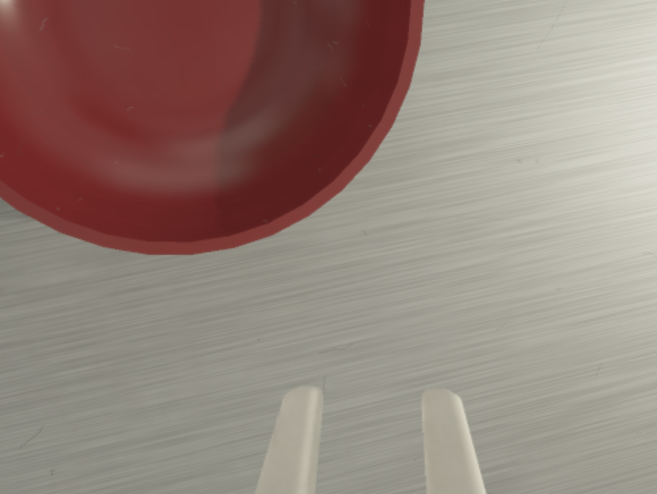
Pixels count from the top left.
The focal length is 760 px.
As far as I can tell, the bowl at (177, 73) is 18.1 centimetres from the camera.
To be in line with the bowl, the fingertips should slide 4.8 centimetres to the left.
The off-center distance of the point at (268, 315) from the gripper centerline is 2.9 centimetres to the left.
